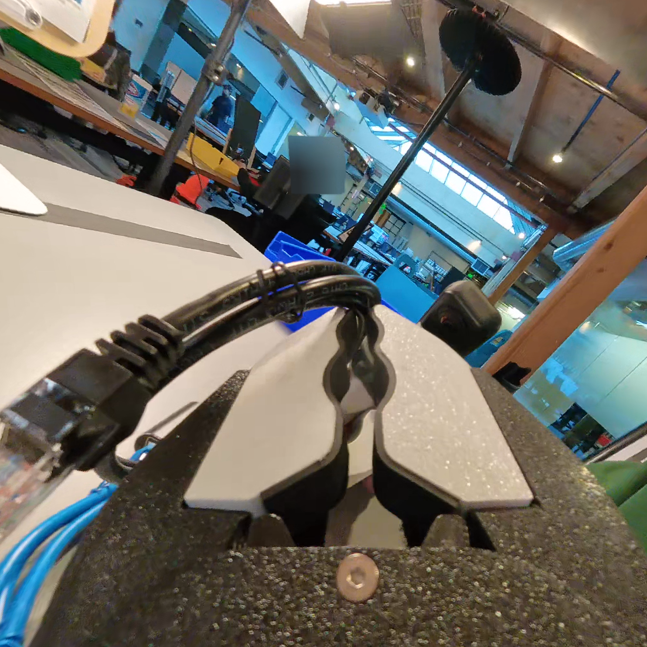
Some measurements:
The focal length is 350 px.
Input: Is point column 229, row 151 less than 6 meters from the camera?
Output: Yes
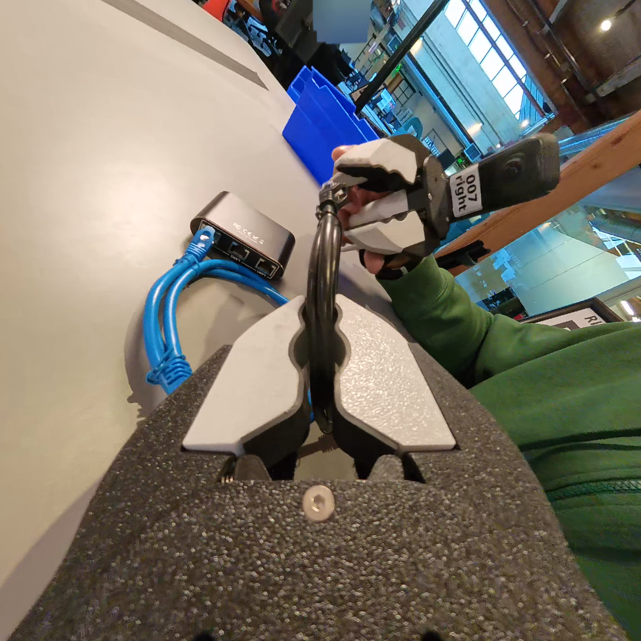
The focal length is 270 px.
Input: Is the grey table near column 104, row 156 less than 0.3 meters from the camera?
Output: Yes
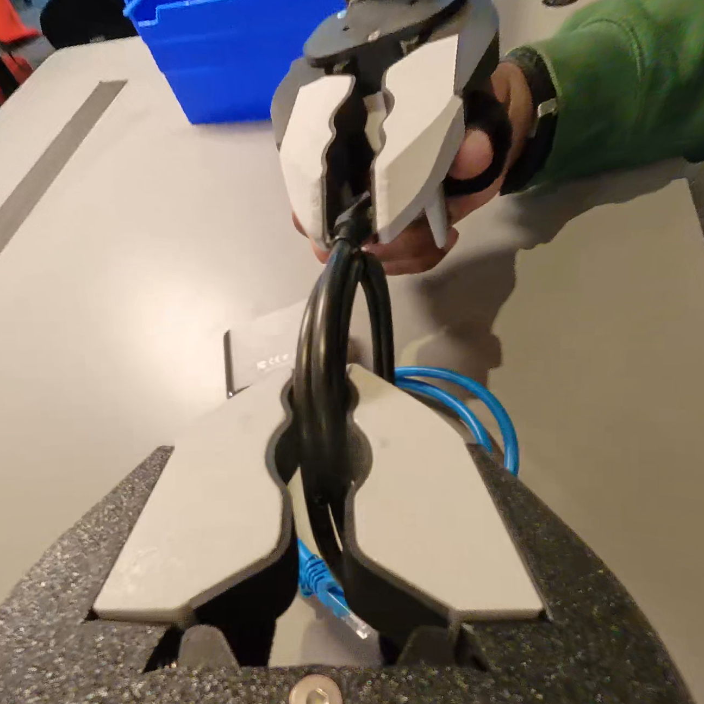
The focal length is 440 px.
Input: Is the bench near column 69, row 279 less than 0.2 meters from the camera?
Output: No
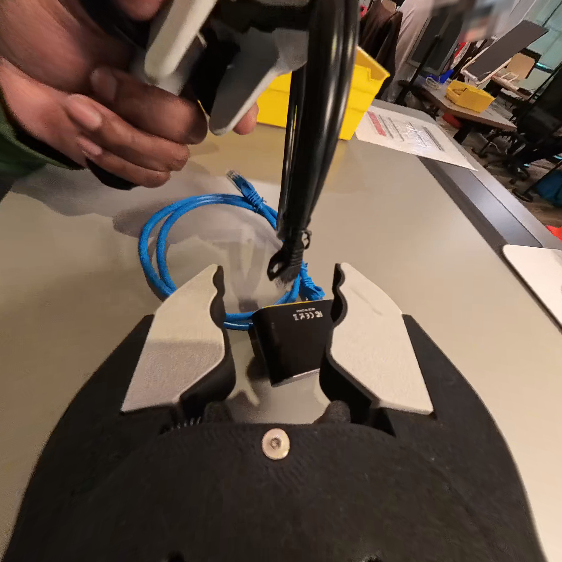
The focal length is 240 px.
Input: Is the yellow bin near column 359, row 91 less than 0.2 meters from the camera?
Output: No
